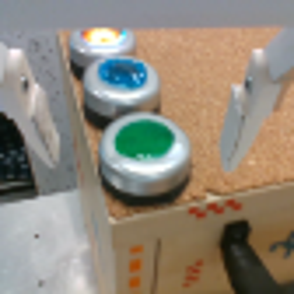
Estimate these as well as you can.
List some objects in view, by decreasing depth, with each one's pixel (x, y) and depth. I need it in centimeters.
black keyboard: [15, 173], 186.0 cm
wooden box: [176, 246], 32.6 cm
silver button with green top: [120, 85], 31.4 cm
black handle: [246, 274], 31.1 cm
silver button with green top: [141, 155], 26.2 cm

